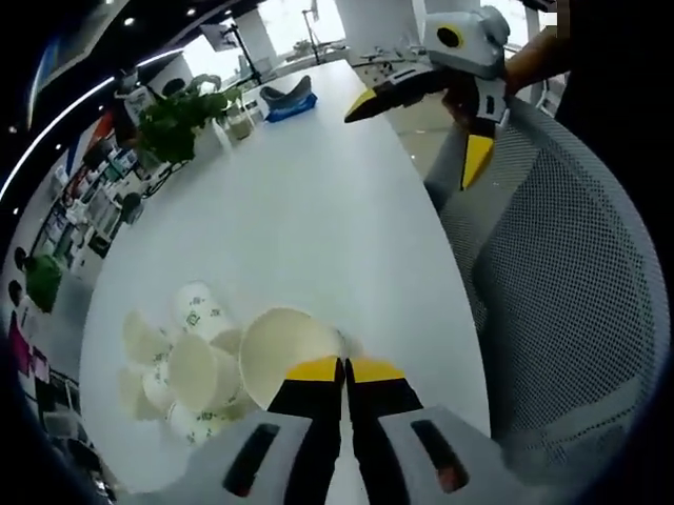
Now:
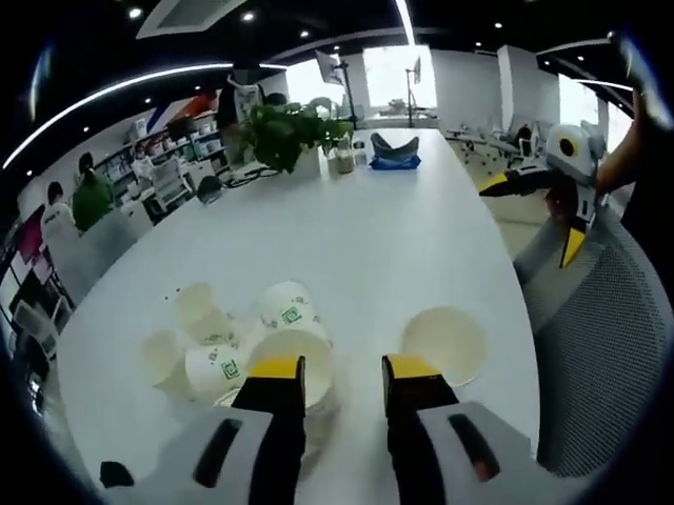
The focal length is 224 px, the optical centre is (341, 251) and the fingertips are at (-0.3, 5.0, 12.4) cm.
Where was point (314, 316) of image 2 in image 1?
[212, 310]
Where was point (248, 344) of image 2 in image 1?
[170, 357]
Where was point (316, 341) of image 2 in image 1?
[199, 342]
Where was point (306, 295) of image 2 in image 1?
[205, 291]
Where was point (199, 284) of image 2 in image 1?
[131, 313]
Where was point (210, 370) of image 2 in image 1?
[160, 388]
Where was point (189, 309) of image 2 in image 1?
[130, 340]
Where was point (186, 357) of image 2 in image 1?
[144, 383]
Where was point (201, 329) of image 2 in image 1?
[146, 354]
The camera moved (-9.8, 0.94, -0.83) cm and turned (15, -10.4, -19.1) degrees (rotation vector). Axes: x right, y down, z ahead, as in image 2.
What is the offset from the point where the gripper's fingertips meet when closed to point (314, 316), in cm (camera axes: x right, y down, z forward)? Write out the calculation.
In image 1: (212, 310)
Lens distortion: too large to triangulate
Estimated depth ~ 22.7 cm
Right of the camera ~ -2.9 cm
Down from the camera ~ 6.8 cm
From the fingertips = (right, down, depth) - fingertips = (-2.9, 6.8, 22.7) - (-0.3, 5.0, 12.4) = (-2.6, 1.8, 10.3) cm
Would closing now pinch that exact spot? no
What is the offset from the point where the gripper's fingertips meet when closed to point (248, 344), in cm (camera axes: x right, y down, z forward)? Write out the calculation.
In image 1: (170, 357)
Lens distortion: too large to triangulate
Estimated depth ~ 19.6 cm
Right of the camera ~ -9.4 cm
Down from the camera ~ 9.3 cm
From the fingertips = (right, down, depth) - fingertips = (-9.4, 9.3, 19.6) - (-0.3, 5.0, 12.4) = (-9.1, 4.3, 7.2) cm
Would closing now pinch that exact spot? no
